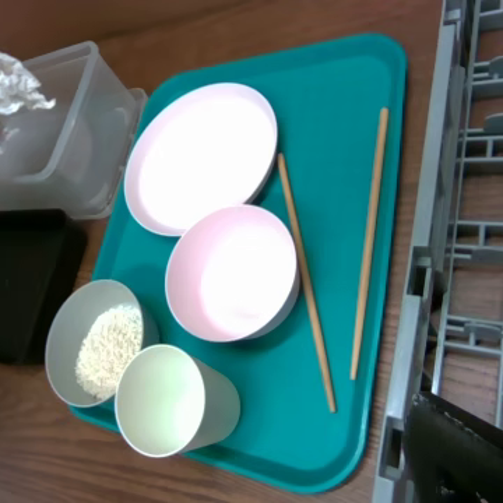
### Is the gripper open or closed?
Can't tell from this view

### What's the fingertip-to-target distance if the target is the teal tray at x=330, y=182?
35.6 cm.

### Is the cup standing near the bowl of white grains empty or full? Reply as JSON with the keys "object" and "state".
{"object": "cup", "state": "empty"}

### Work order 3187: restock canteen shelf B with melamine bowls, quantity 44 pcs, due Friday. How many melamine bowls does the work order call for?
44 pcs

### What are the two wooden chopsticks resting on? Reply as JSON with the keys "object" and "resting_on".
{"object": "chopsticks", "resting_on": "teal tray"}

